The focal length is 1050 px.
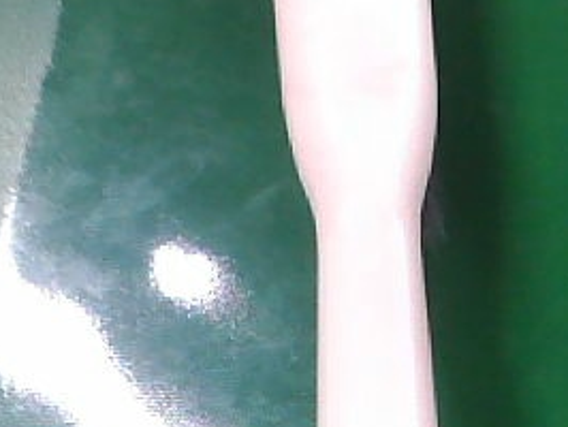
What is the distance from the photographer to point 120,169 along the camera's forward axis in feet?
1.044

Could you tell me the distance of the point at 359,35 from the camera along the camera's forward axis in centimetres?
25.6

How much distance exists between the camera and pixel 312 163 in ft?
0.815

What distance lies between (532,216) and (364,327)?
0.311 ft

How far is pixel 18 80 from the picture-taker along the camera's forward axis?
0.335 m

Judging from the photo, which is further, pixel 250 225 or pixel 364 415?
pixel 250 225

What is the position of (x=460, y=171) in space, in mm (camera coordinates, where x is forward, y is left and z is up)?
(302, -51, 12)

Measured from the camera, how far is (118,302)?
0.995 feet

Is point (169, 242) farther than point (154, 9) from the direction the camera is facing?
No

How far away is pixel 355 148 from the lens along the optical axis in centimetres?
24.5

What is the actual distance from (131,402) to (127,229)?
0.050 metres

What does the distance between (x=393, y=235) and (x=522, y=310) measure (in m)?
0.069

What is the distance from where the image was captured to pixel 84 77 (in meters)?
0.332

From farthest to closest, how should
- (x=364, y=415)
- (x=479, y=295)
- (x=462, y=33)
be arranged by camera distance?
1. (x=462, y=33)
2. (x=479, y=295)
3. (x=364, y=415)

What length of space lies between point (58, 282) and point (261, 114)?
0.075 m

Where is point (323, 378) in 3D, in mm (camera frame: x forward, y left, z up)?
(220, -8, -35)

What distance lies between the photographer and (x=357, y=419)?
20.7 cm

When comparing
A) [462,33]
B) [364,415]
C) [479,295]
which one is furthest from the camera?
[462,33]

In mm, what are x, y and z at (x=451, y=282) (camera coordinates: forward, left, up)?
(290, -46, -19)

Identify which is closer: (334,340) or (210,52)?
(334,340)

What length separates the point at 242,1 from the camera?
33.4 cm

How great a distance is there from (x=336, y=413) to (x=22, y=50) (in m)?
0.179
